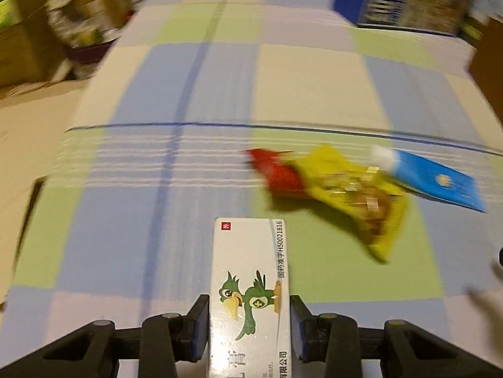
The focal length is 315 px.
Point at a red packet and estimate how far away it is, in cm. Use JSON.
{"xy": [273, 168], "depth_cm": 22.8}
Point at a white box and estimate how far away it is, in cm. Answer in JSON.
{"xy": [248, 296], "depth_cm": 14.4}
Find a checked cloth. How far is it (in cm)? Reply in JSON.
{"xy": [182, 84], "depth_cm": 32.2}
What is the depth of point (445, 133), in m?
0.309
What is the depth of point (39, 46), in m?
0.742
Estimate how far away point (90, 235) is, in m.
0.224
